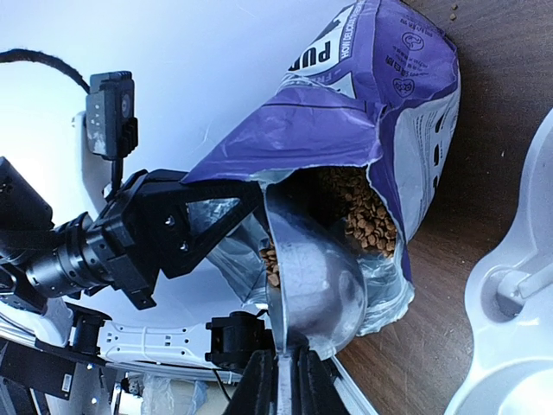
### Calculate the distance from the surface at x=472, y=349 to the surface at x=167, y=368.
64.0 centimeters

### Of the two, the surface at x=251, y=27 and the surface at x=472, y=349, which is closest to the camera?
the surface at x=472, y=349

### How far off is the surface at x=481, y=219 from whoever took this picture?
20.9 centimeters

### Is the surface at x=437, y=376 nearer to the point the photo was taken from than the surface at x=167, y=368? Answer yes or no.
yes

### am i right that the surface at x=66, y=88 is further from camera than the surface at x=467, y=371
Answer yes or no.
yes

